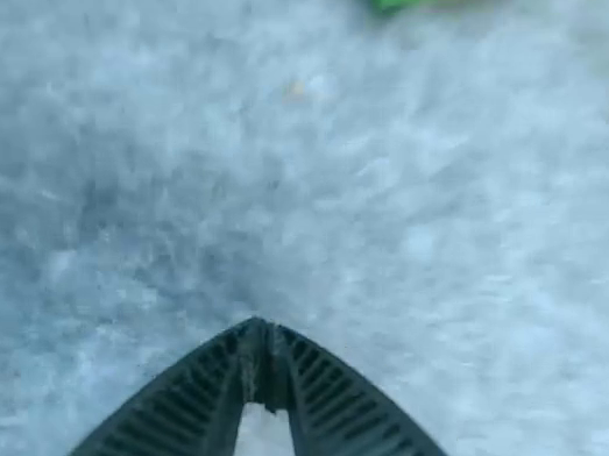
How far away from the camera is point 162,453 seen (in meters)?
0.084

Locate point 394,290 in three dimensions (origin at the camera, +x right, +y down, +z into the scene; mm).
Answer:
(22, 15, 127)

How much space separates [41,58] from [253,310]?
0.072 metres

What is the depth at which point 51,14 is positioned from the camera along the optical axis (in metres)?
0.113

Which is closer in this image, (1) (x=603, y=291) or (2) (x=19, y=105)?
(2) (x=19, y=105)

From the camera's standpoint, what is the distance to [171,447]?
8.5cm

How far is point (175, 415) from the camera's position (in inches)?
3.60

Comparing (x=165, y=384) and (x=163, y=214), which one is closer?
(x=165, y=384)

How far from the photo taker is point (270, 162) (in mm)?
122

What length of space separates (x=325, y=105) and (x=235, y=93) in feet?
0.068

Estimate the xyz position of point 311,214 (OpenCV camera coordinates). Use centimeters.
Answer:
(0.2, -0.3, 12.4)

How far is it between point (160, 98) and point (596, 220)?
110mm

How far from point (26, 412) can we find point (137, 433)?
4.7 cm

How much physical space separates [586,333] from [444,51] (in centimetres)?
8.0

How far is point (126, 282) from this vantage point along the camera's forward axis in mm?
119

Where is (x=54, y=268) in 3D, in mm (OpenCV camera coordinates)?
(-55, 9, 116)

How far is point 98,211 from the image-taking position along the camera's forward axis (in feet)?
0.384

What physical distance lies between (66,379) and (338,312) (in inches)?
2.51

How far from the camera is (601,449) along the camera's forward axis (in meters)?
0.138

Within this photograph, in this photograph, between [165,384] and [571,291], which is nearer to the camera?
[165,384]

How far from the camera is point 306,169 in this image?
0.123 metres
